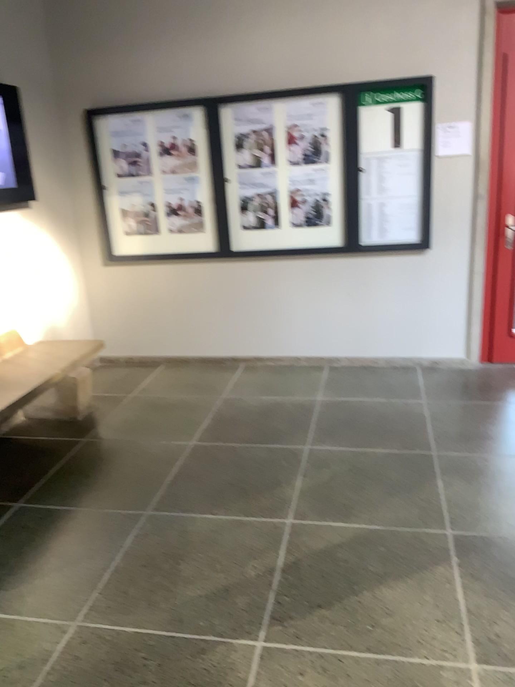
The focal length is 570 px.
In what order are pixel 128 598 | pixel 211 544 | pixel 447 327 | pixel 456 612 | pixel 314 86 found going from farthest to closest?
pixel 447 327 > pixel 314 86 > pixel 211 544 > pixel 128 598 > pixel 456 612

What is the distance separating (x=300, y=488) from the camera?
2812mm

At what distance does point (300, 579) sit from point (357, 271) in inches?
102

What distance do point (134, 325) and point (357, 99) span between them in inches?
95.2

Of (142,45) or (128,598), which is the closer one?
(128,598)

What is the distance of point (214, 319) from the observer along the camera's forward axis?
459 centimetres

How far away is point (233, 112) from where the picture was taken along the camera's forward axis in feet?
13.4

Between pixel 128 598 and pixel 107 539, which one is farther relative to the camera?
pixel 107 539

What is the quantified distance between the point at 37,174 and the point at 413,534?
354cm

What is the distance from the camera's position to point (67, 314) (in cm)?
453

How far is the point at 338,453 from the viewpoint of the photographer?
123 inches

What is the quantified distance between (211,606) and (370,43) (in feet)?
11.5

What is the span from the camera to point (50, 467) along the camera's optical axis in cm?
315

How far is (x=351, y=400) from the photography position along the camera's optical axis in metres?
3.79

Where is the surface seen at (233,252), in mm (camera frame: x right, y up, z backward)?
(-192, 679, -4371)

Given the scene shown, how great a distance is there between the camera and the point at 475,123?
3770 millimetres

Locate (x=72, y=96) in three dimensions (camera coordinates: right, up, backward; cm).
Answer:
(-138, 181, -425)

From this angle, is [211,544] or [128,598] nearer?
[128,598]

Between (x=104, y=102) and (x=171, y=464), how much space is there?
2744mm

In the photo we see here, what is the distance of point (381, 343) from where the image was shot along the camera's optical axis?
438 cm

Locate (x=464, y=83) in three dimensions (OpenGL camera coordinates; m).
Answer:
(1.34, 1.68, -3.73)

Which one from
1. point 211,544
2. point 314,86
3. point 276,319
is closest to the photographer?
point 211,544

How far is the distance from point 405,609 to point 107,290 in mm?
3460
